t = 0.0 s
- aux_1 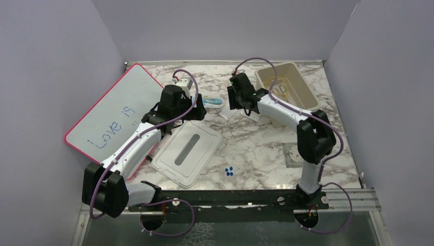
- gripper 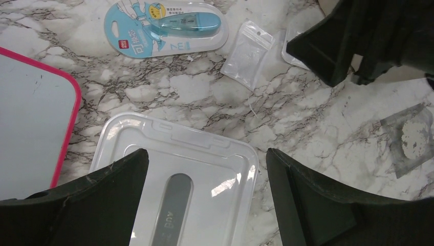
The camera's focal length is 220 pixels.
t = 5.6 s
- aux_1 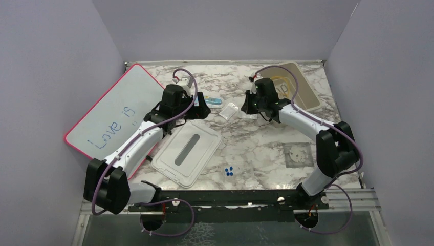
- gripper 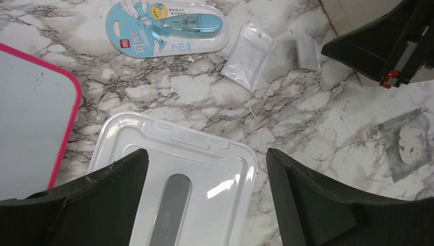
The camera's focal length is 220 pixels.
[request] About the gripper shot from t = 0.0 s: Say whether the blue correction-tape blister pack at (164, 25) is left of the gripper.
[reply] yes
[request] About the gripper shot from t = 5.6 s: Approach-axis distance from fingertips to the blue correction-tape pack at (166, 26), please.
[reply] 0.206 m
